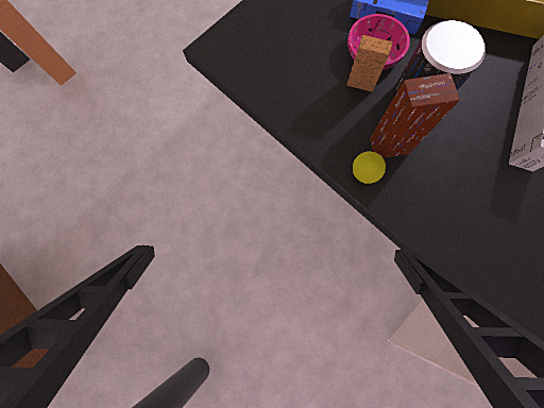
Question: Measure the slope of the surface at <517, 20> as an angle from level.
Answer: 90 degrees.

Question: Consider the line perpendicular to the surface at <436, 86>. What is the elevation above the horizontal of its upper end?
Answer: 90 degrees.

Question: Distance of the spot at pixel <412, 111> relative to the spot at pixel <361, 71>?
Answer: 149 millimetres.

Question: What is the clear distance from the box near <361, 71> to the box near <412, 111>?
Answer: 74 millimetres.

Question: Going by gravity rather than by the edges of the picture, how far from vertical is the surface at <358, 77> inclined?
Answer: 0 degrees.

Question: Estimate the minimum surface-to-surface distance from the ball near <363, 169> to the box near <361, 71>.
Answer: 109 millimetres.

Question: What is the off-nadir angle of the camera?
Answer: 15 degrees.

